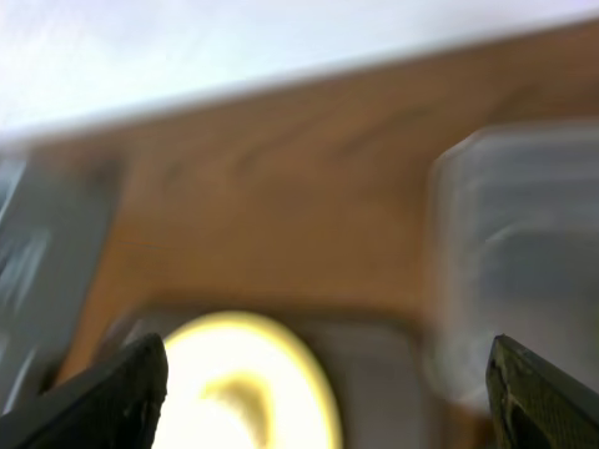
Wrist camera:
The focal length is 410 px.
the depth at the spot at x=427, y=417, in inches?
Around 10.1 inches.

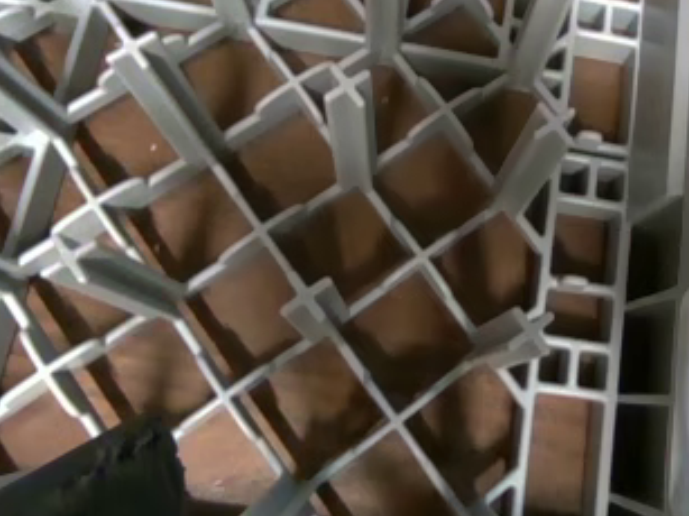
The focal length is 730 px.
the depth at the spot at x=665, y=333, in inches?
Around 8.4 inches.

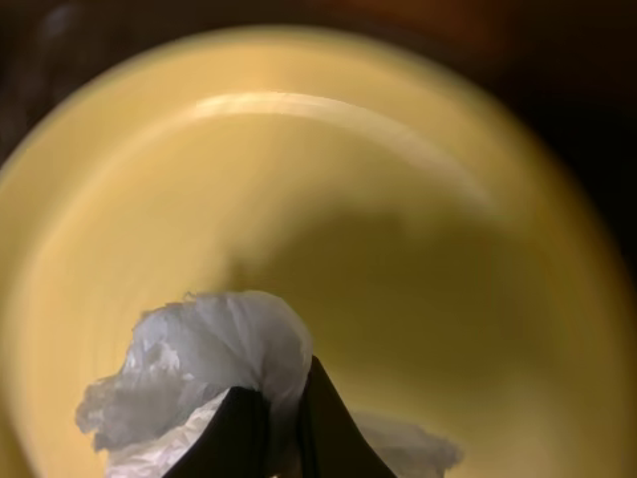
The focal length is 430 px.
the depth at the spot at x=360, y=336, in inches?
Around 4.9 inches.

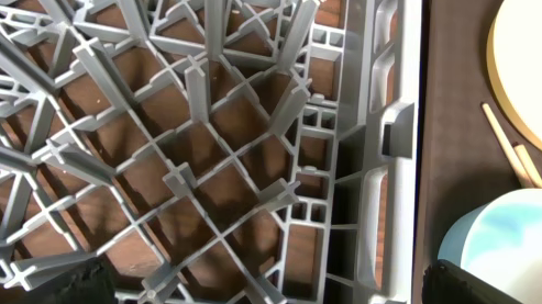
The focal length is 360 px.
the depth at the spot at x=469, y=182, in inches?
Around 11.1 inches.

